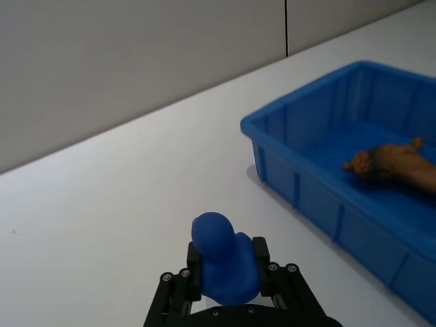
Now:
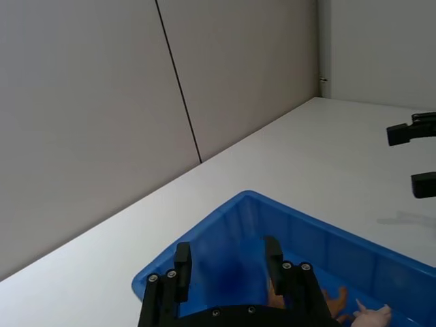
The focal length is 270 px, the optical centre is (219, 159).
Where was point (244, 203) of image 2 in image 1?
[356, 75]
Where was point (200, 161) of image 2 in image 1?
[286, 55]
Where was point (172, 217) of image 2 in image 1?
[258, 99]
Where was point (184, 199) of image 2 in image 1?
[271, 86]
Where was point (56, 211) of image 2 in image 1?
[145, 77]
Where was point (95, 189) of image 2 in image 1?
[182, 62]
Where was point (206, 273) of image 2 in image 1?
[303, 142]
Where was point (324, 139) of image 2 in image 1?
out of view
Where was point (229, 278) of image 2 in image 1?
[327, 151]
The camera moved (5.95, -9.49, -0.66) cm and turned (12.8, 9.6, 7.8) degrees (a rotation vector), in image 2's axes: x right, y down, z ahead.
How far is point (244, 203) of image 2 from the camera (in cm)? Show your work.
In image 1: (356, 75)
Lens distortion: small
With the camera's turn undone = (356, 75) rotated by (-12.8, -9.6, -7.8) degrees = (291, 128)
Shift in y = 128 - 203 = -75 px
Pixels from centre = 128 - 159 = -31 px
Depth = (focal length · move down - pixels from centre · move ahead) / shift = (270 · (-9.49) - (-31) · (-0.66)) / (-75) = (-2562.3 - 20.46) / (-75) = -2582.76 / (-75) = 34.4 cm
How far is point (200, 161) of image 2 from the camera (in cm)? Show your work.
In image 1: (286, 55)
Lens distortion: small
With the camera's turn undone = (286, 55) rotated by (-12.8, -9.6, -7.8) degrees = (227, 117)
Shift in y = 117 - 161 = -44 px
Pixels from centre = 117 - 159 = -42 px
Depth = (focal length · move down - pixels from centre · move ahead) / shift = (270 · (-9.49) - (-42) · (-0.66)) / (-44) = (-2562.3 - 27.72) / (-44) = -2590.02 / (-44) = 58.9 cm
